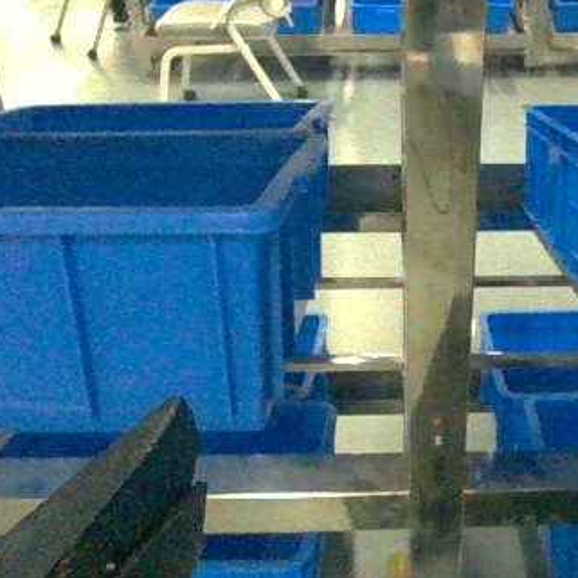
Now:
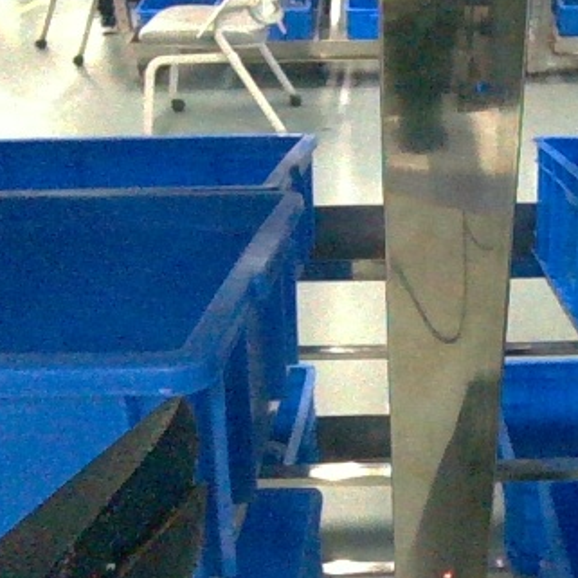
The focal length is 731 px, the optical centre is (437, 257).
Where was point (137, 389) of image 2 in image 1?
[222, 228]
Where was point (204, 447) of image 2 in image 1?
[264, 287]
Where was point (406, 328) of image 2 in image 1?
[415, 149]
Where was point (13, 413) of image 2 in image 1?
[131, 250]
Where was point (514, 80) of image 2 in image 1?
out of view
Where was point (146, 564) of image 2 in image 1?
on the gripper
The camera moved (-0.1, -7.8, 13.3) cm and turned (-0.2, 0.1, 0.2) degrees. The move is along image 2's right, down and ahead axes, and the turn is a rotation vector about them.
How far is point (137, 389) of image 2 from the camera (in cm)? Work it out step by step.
Same point in image 1: (222, 228)
Lens distortion: small
With the camera's turn undone = (222, 228) rotated by (0.2, -0.1, -0.2) degrees = (220, 226)
Disparity in y = 226 − 389 = -163 px
Pixels from centre = 226 − 257 = -31 px
Depth = (focal length × move down − pixels from centre × move ahead) ÷ disparity = (731 × (-7.8) − (-31) × 13.3) ÷ (-163) = (-5701.8 − (-412.3)) ÷ (-163) = -5289.5 ÷ (-163) = 32.5 cm
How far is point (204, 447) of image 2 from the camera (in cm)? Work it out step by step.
Same point in image 1: (264, 287)
Lens distortion: small
With the camera's turn undone = (264, 287) rotated by (0.2, -0.1, -0.2) degrees = (263, 285)
Disparity in y = 285 − 447 = -162 px
Pixels from centre = 285 − 257 = 28 px
Depth = (focal length × move down − pixels from centre × move ahead) ÷ disparity = (731 × (-7.8) − 28 × 13.3) ÷ (-162) = (-5701.8 − 372.4) ÷ (-162) = -6074.2 ÷ (-162) = 37.5 cm
